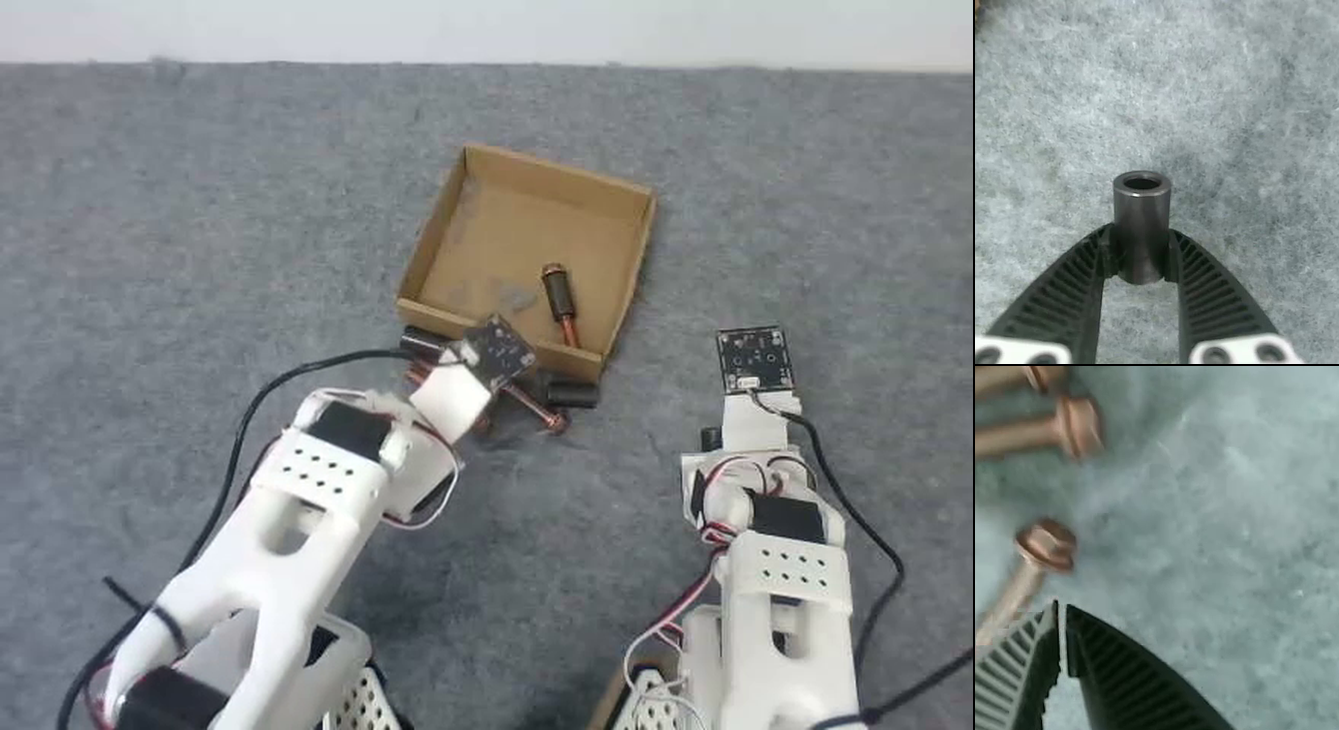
Q: Which of point (x=1102, y=723) and the grey felt-covered bench at (x=1274, y=500) is at the front, depth-wise? Return JSON.
A: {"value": "point (x=1102, y=723)"}
Q: Along the viewing direction, how far away is the copper-coloured hex-head bolt at (x=1044, y=547) (centimeters)? Return JSON.
A: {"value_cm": 14.2}
Q: What's the camera depth reading for point (x=1002, y=512) (centimeters)? Return JSON.
A: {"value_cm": 14.7}
